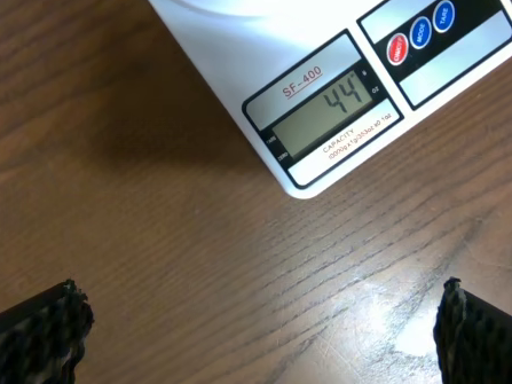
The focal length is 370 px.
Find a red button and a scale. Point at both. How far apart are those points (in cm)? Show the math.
Red button: at (398, 46), depth ≈ 19.1 cm
Scale: at (335, 53), depth ≈ 19.0 cm
Offset across the image ≈ 3.3 cm
Depth offset = 19.1 - 19.0 = 0.1 cm
Straight-line distance = √(offset across the image² + depth offset²) = √(3.3² + 0.1²) = 3.3 cm
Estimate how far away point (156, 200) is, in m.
0.216
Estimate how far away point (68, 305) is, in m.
0.090
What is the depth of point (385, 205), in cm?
21.4
